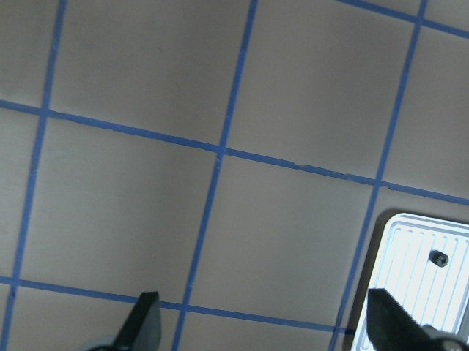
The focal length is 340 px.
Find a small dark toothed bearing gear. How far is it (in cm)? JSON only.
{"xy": [437, 257], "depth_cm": 52.6}
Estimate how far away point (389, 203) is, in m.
0.512
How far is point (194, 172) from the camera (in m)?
0.477
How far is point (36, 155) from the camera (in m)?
0.454
